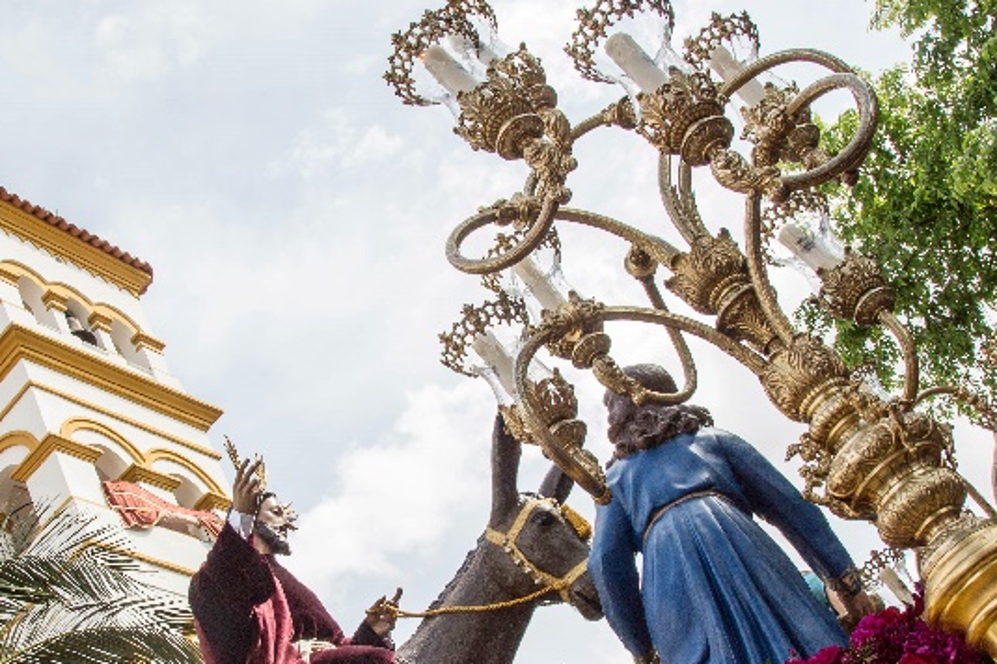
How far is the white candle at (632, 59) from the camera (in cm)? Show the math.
Edges: (609, 36), (658, 88)
Physical span ≈ 23.0 cm
Span in the image = √((658 − 609)² + (88 − 36)²) = 71 px
Focal length ≈ 1370 px
Depth = focal length × physical span ÷ span in the image = 1370 × 23.0 ÷ 71 = 443.8 cm
